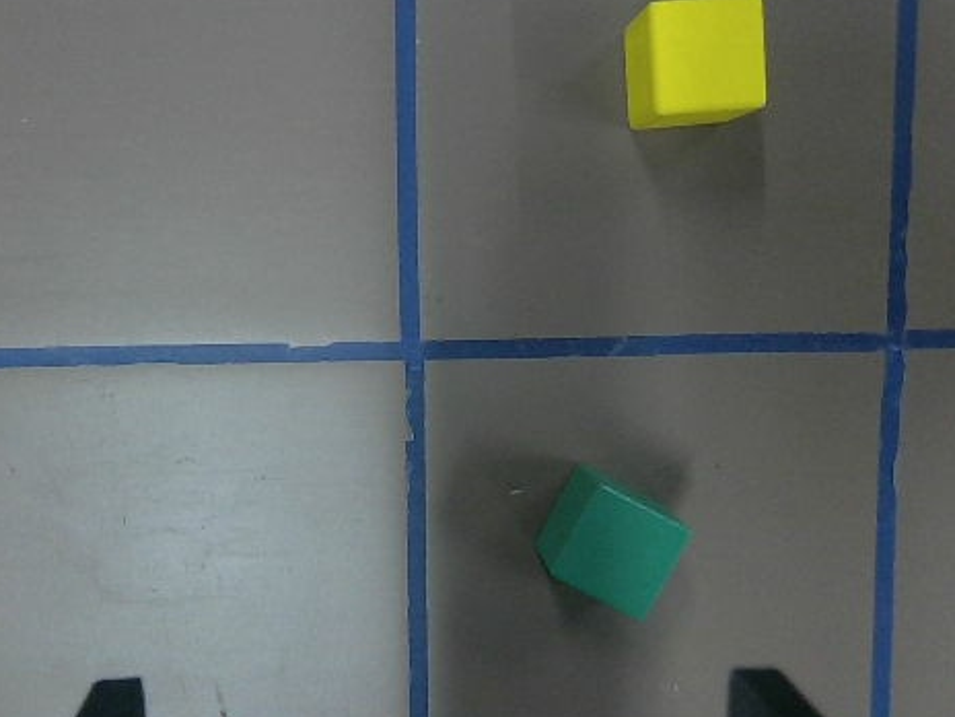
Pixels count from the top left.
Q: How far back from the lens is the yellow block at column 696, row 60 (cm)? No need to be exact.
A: I'd say 42cm.
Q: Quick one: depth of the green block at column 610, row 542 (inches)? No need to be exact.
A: Roughly 17in.
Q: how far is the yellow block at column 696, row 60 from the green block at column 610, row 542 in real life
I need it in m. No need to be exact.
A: 0.22m or so.
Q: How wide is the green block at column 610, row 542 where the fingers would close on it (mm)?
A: Close to 63mm.
